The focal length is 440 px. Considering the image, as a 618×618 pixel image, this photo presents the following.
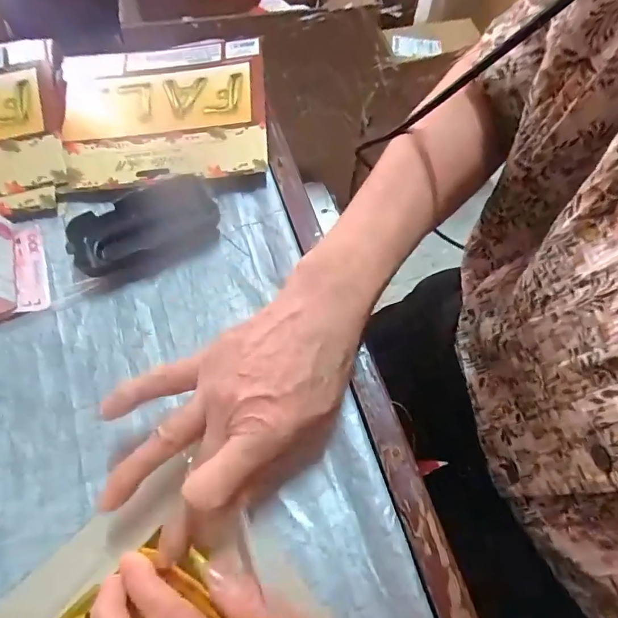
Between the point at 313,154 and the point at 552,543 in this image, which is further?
the point at 313,154

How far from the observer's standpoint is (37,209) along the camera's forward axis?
361mm

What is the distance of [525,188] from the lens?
0.981 ft

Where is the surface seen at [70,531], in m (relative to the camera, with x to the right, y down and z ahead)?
(-0.146, 0.137, 0.272)

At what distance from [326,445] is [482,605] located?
1.533 feet

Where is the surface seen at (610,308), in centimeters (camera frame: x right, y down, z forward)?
(14.5, 0.0, 21.3)

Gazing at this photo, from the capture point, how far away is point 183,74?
408 millimetres

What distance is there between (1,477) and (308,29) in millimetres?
815

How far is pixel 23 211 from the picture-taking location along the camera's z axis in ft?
1.18

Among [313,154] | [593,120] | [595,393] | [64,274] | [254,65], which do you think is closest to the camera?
[595,393]

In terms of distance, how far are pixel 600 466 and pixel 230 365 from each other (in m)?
0.20

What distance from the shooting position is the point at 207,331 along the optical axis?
1.073 feet

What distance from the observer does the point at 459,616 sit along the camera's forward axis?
23.9 cm

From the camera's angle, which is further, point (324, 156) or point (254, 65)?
point (324, 156)

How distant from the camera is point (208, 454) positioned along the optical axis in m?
0.24

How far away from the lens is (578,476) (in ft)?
0.79

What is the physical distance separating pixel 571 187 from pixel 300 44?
69.3cm

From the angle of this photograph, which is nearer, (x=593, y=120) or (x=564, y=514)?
(x=593, y=120)

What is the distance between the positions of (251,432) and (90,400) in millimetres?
145

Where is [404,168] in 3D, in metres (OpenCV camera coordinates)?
(0.065, -0.096, 0.304)

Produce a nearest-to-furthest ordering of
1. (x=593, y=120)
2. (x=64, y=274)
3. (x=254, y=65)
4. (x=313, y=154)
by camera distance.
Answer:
(x=593, y=120)
(x=64, y=274)
(x=254, y=65)
(x=313, y=154)

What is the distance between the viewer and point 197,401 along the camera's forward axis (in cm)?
25.1

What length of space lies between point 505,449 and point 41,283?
1.189 feet
